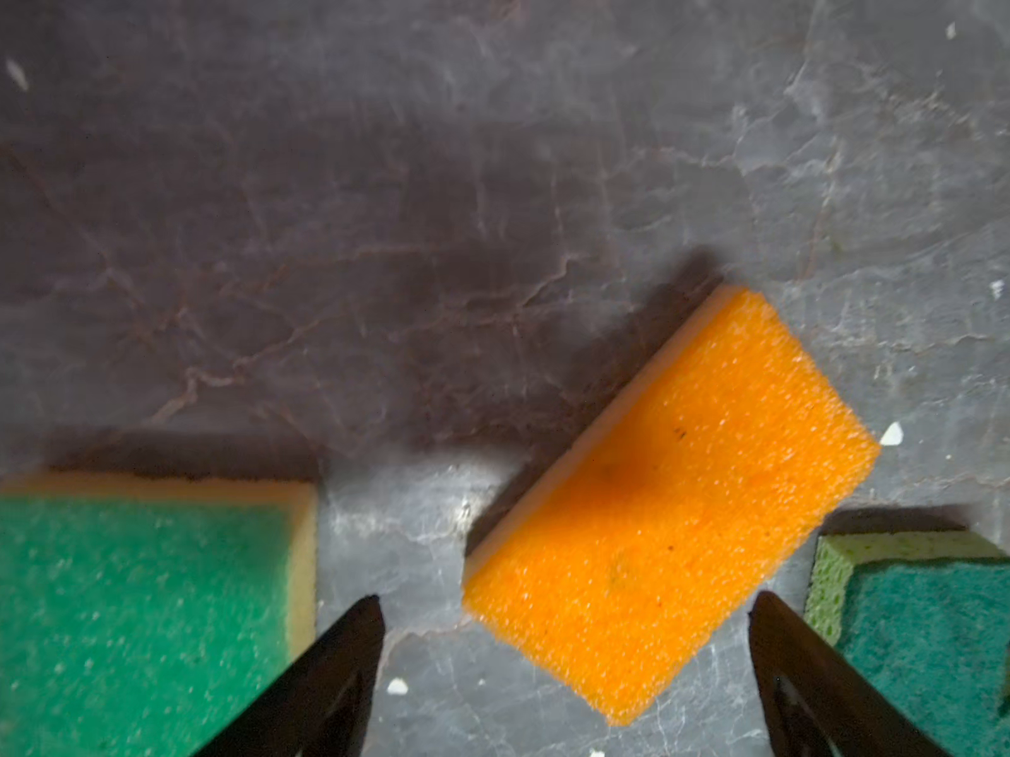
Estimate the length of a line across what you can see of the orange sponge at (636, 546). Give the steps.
True size ≈ 11.7 cm
Edge pixels: (529, 659), (813, 362)
Size in pixels = √((813 − 529)² + (659 − 362)²) = 411 px
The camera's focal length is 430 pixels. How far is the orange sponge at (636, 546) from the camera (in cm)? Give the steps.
Distance from the camera = focal length × true size / size in pixels = 430 × 11.7 / 411 = 12.2 cm
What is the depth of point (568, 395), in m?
0.13
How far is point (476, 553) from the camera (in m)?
0.14
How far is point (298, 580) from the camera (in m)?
0.12
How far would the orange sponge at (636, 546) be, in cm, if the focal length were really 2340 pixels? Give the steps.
Distance from the camera = focal length × true size / size in pixels = 2340 × 11.7 / 411 = 66.6 cm
